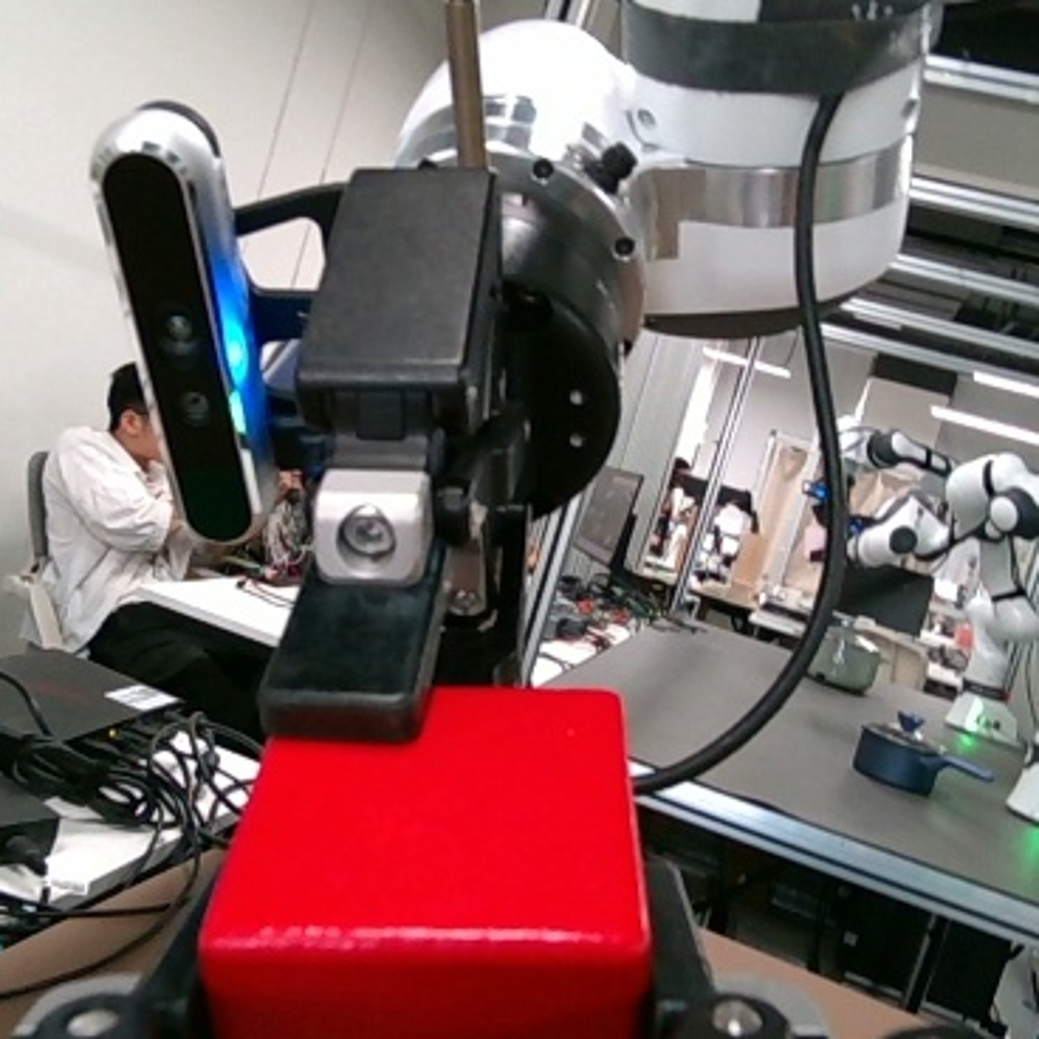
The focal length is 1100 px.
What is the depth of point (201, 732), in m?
1.192
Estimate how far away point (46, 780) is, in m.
0.964
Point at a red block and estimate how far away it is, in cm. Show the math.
Pixel: (430, 952)
Opposite edges: (204, 930), (647, 930)
Apparent size = 647 - 204 = 443 px
Physical size: about 4.7 cm
Depth = focal length * physical size / apparent size = 1100 * 4.7 / 443 = 11.7 cm
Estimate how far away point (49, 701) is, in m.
1.074
